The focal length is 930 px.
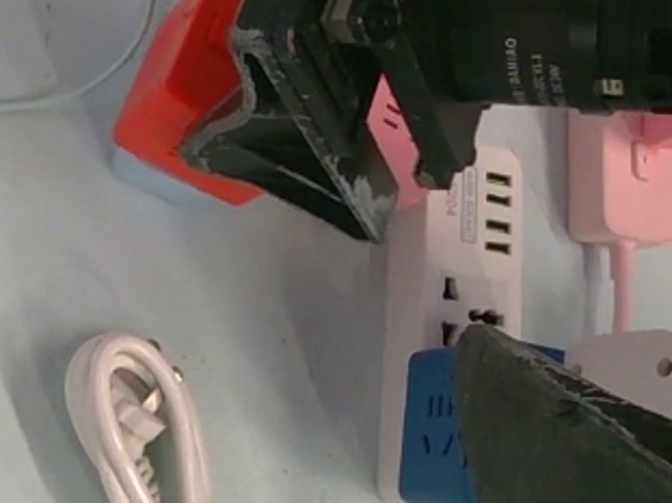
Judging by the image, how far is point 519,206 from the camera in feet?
1.408

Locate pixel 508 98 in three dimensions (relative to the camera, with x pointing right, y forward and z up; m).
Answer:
(0.043, 0.250, 0.040)

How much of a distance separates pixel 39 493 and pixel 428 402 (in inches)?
5.95

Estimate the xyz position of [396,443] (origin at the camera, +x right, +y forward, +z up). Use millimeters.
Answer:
(22, 383, -77)

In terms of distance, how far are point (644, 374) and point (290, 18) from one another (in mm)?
166

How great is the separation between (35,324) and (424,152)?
0.172m

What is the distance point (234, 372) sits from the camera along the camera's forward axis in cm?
38.3

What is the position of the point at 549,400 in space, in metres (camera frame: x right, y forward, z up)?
(0.024, 0.115, -0.017)

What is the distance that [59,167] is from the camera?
0.364 meters

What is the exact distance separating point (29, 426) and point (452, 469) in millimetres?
157

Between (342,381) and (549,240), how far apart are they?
13.4cm

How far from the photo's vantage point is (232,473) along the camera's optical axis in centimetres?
37.4

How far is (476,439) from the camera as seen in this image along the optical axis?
0.142 metres

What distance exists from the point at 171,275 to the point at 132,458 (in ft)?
0.290

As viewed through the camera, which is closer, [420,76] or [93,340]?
[420,76]

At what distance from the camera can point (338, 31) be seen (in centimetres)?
22.2

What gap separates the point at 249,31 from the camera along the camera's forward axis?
0.704ft

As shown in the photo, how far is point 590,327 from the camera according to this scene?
0.472 m

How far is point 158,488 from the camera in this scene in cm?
33.9
